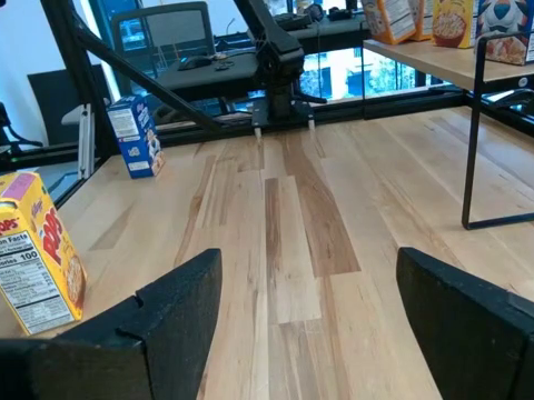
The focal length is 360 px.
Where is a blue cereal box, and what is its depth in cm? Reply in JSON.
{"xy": [130, 117], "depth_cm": 55.4}
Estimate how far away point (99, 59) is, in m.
0.699
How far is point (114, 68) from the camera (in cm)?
66.2
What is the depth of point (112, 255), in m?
0.414
